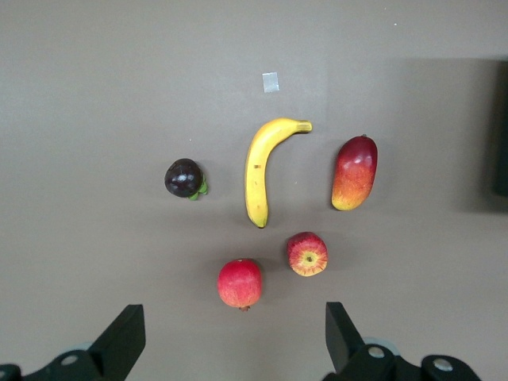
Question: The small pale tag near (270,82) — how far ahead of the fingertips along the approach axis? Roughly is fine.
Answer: 35 centimeters.

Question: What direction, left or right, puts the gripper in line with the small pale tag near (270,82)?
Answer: Right.

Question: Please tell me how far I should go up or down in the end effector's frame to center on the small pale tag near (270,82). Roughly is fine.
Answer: Up by 21 centimeters.

